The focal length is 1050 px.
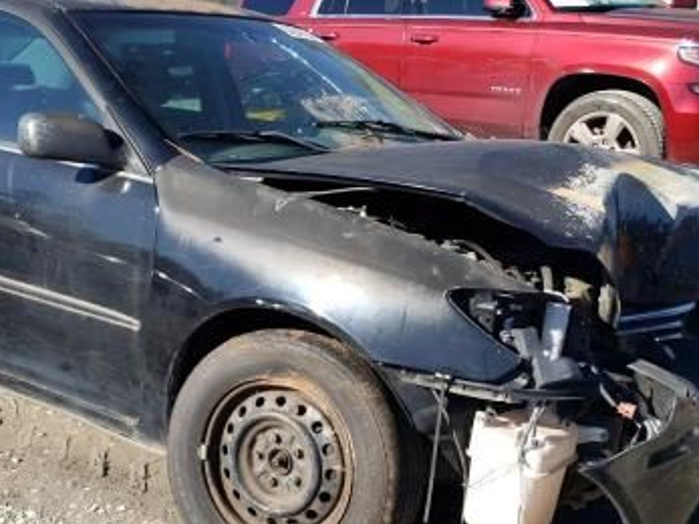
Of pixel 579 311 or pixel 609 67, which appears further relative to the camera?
pixel 609 67

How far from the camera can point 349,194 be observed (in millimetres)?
3296

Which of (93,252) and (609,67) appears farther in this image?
(609,67)

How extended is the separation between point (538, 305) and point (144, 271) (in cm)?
122

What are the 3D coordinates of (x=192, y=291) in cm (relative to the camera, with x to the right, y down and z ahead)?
(-48, 9, 317)

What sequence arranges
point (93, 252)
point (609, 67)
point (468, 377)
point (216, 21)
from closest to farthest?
point (468, 377) → point (93, 252) → point (216, 21) → point (609, 67)

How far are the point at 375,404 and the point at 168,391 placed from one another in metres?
0.76

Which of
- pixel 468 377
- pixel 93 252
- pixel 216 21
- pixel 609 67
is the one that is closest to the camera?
pixel 468 377

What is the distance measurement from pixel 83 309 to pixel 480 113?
19.4ft

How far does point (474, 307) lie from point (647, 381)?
1.76 feet

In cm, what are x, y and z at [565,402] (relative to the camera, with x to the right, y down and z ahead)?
(56, 37, 281)

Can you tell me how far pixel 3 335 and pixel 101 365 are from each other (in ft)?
1.64

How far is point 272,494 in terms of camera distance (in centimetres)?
313

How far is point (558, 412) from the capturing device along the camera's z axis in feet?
9.27

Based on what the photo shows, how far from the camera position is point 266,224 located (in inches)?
122

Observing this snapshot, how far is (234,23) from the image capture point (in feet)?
14.2

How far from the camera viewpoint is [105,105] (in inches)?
136

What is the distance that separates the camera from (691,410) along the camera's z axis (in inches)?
113

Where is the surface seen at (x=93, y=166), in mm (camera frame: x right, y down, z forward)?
(-835, -313, 3407)

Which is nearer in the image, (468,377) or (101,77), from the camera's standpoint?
(468,377)

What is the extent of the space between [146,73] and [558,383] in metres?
1.81

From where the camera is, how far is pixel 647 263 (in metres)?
3.14

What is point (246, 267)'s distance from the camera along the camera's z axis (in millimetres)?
3077
